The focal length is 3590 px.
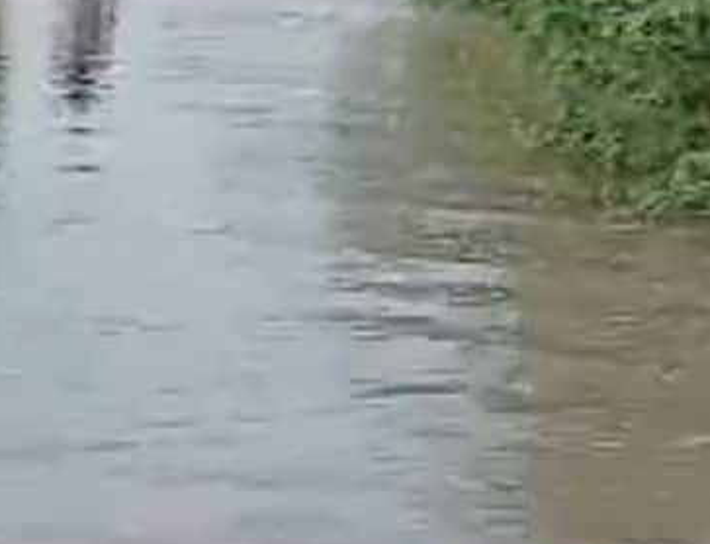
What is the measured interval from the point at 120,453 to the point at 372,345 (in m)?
2.17

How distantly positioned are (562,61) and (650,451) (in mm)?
7103

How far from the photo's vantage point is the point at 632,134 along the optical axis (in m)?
17.0

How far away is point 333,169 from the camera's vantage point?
58.6 feet

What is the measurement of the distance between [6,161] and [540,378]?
251 inches

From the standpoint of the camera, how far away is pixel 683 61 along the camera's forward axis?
1593cm

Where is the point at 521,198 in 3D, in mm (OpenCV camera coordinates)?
(772, -341, 16737)

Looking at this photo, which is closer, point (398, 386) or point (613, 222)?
point (398, 386)

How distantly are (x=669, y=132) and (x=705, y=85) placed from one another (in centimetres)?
62

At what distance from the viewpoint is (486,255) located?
1475cm

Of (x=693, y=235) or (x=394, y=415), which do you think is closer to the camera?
(x=394, y=415)

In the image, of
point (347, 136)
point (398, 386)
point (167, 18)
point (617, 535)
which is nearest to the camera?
point (617, 535)

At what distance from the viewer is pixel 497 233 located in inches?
606

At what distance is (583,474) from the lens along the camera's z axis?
33.4ft

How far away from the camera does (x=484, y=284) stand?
13866 millimetres

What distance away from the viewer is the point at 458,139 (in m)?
19.6

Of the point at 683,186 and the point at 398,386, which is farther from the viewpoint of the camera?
the point at 683,186

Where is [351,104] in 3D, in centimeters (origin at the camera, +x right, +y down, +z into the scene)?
(-2, -102, 2182)

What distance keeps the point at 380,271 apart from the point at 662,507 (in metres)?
4.53

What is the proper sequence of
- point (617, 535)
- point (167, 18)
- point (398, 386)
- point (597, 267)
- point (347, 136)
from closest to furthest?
point (617, 535), point (398, 386), point (597, 267), point (347, 136), point (167, 18)

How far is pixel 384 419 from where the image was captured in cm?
1091

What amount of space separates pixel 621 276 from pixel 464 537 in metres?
4.99

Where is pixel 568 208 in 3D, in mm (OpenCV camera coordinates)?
(965, -288, 16308)
